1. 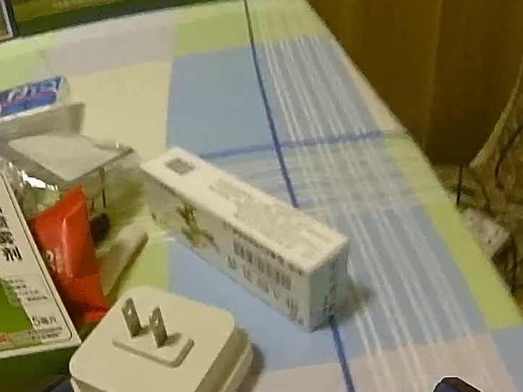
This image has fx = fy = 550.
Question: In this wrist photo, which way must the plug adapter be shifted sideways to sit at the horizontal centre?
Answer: right

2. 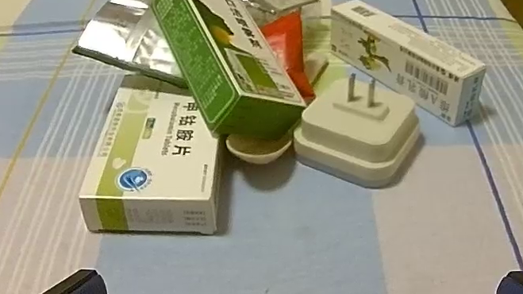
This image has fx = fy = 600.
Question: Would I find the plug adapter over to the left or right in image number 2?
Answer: right

